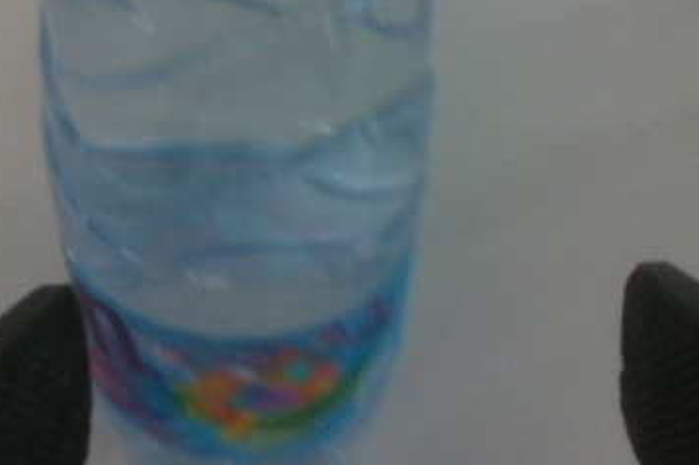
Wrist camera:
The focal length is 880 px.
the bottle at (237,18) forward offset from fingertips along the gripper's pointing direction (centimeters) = 20.9
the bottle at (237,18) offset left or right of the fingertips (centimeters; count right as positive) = -3.8
